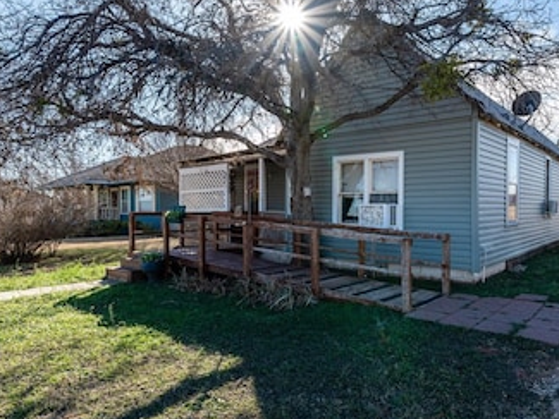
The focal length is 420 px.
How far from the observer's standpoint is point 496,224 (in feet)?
25.2

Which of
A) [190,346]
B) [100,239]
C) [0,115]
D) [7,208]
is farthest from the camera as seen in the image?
[100,239]

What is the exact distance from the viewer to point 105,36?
20.5 ft

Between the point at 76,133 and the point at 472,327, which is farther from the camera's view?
the point at 76,133

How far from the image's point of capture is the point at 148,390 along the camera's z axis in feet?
12.3

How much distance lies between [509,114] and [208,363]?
294 inches

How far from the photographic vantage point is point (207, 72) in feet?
18.8

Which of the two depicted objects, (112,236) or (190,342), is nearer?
(190,342)

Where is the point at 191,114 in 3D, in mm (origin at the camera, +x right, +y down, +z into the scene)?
(-1168, -1369, 6361)

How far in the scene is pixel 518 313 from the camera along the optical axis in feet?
16.3

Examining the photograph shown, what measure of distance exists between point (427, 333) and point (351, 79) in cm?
605

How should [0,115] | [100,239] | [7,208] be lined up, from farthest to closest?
[100,239], [7,208], [0,115]

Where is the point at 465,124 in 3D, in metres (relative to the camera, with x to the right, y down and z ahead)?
(3.34, -1.52, 7.03)

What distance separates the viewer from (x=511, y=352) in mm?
3815

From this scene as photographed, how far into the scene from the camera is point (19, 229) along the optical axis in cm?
1333

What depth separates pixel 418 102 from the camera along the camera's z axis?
7.37 m

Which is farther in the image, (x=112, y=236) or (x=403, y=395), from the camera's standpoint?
(x=112, y=236)

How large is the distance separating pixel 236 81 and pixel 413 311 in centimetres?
395

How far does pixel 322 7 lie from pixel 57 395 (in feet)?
18.7

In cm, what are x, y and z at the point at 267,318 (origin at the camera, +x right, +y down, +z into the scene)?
(-9, 142, 561)

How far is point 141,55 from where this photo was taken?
6.03 m

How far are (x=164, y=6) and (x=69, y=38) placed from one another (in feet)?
4.90

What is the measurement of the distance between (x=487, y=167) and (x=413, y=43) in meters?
2.89
